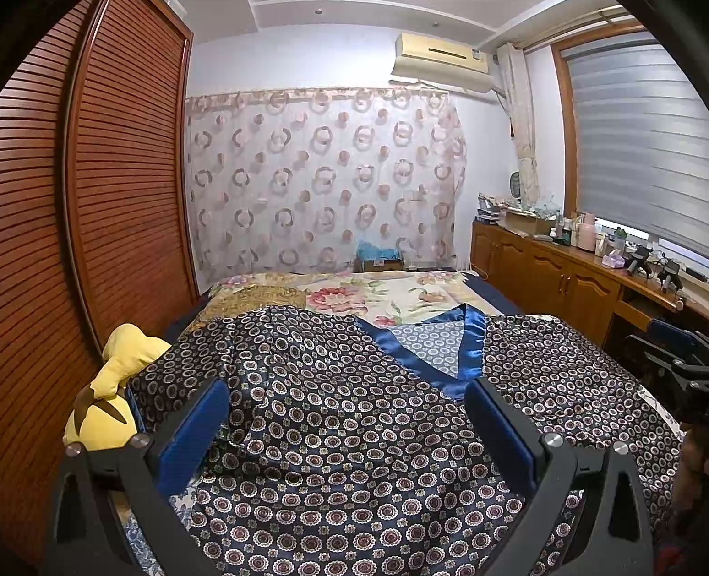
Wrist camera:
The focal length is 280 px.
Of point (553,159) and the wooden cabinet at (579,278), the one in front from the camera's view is the wooden cabinet at (579,278).
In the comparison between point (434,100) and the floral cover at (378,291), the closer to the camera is the floral cover at (378,291).
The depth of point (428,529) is 150 millimeters.
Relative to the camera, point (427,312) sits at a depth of 1143 millimeters.
